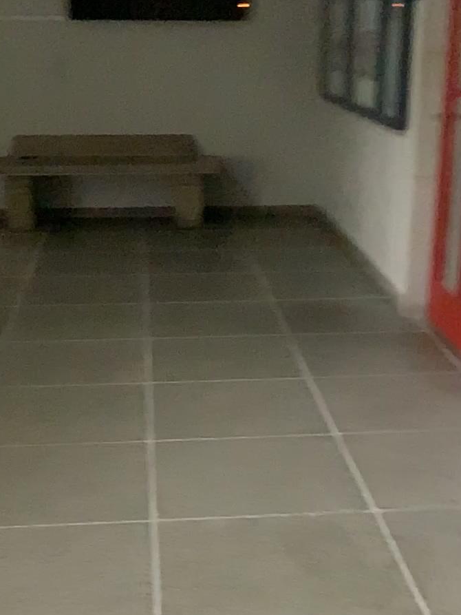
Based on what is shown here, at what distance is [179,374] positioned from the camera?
4.63m

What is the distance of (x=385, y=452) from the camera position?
3776mm

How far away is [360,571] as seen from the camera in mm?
2949

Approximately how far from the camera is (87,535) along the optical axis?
3167mm

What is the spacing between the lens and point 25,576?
2928 mm

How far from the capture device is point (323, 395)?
14.3 ft

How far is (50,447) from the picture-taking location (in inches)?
151
